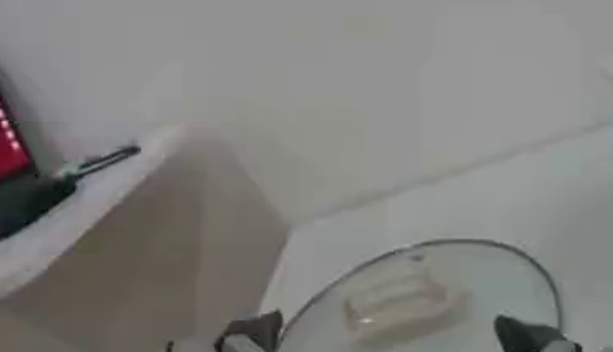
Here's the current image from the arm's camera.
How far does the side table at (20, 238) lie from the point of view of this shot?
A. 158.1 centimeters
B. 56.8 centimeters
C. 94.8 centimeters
B
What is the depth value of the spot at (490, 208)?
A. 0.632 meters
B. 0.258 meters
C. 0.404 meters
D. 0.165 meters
A
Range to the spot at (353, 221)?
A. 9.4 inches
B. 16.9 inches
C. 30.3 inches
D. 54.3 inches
C
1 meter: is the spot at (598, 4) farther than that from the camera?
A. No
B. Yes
A
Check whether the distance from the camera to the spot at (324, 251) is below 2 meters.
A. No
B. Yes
B
